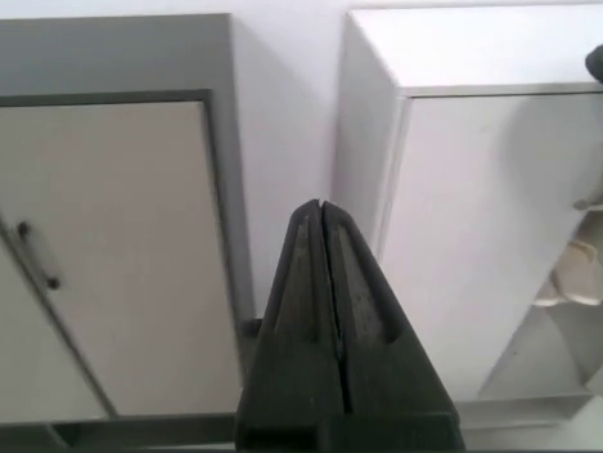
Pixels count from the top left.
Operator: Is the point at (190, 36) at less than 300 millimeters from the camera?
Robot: No
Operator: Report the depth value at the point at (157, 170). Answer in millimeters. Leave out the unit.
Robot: 410
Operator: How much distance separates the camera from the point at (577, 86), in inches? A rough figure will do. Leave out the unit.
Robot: 15
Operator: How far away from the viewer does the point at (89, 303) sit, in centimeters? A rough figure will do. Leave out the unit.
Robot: 53
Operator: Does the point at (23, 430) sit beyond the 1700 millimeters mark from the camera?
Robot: No
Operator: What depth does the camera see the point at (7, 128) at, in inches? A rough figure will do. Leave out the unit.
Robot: 15
